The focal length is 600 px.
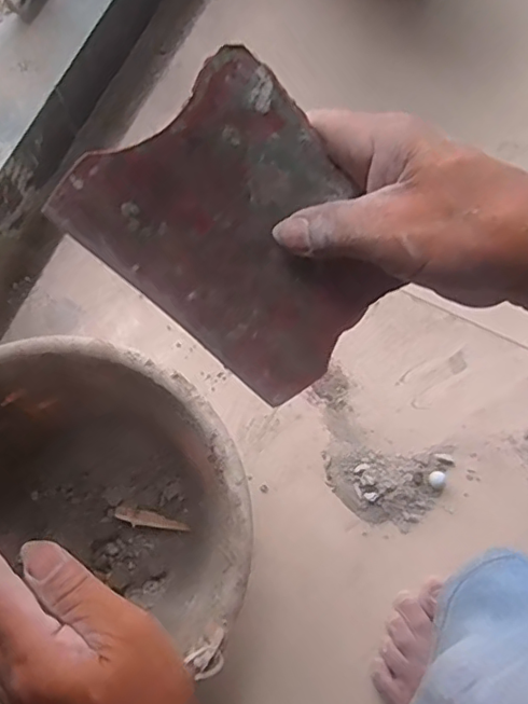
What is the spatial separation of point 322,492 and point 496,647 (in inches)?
12.90

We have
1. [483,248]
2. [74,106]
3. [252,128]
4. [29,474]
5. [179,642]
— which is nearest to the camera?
[483,248]

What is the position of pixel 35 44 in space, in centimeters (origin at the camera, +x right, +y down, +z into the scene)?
(-21.1, -28.1, 55.0)

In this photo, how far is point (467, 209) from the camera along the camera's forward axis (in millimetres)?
247

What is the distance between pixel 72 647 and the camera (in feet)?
0.830

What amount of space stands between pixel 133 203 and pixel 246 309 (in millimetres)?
81

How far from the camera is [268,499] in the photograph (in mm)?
540

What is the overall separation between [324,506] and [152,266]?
1.017 ft

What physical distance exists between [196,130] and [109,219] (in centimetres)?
6.6

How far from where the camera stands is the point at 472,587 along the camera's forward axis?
260 mm

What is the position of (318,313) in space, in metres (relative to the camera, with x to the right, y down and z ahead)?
(0.029, -0.020, 0.327)

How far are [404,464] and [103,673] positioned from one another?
36.3 cm

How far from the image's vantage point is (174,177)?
291 millimetres

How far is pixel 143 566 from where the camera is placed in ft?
1.662

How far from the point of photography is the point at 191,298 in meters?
0.329

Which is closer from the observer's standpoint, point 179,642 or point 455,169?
point 455,169

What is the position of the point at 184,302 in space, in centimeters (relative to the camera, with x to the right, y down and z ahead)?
(-4.4, -2.7, 33.1)

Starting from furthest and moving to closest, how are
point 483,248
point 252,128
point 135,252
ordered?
point 135,252
point 252,128
point 483,248

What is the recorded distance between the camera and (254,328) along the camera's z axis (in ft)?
1.095

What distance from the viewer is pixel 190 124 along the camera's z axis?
0.276 m

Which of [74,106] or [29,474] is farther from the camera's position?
[74,106]

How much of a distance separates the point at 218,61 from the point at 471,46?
709 millimetres

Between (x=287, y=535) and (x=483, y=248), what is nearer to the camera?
(x=483, y=248)
